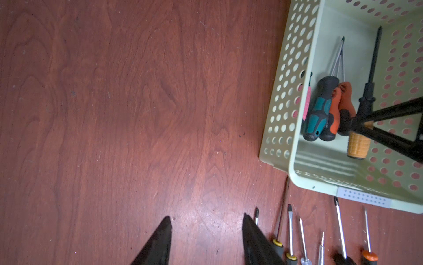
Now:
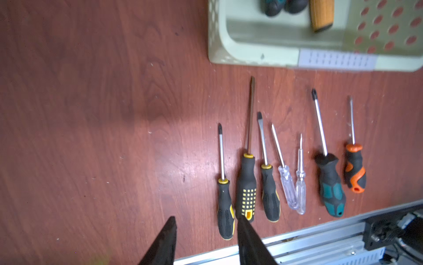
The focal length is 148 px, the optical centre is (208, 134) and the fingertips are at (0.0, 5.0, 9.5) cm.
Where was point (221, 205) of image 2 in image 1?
out of view
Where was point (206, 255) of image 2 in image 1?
out of view
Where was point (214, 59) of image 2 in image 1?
[263, 159]
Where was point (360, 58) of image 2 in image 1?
[379, 198]
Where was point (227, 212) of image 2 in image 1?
out of view
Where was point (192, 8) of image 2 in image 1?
[253, 123]
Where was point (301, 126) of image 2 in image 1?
[322, 224]
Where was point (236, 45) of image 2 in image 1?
[298, 177]
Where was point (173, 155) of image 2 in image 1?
[214, 226]
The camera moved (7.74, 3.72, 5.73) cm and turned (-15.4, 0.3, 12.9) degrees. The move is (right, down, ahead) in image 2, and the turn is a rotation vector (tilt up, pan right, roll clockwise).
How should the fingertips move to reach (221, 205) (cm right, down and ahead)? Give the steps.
Same point in image 1: out of view, so can't triangulate
Estimated depth ≈ 21.2 cm
Right of the camera ≈ 1.8 cm
Down from the camera ≈ 9.4 cm
Offset = (right, down, depth) − fingertips = (1.8, 9.4, 21.2) − (0.0, 5.0, 9.5) = (1.8, 4.4, 11.7) cm
Between the fingers? no
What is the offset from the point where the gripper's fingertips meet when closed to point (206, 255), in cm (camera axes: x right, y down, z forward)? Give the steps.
Same point in image 1: out of view, so can't triangulate
Estimated depth ≈ 24.6 cm
Right of the camera ≈ -0.4 cm
Down from the camera ≈ 18.8 cm
Offset = (right, down, depth) − fingertips = (-0.4, 18.8, 24.6) − (0.0, 5.0, 9.5) = (-0.4, 13.8, 15.1) cm
Between the fingers? no
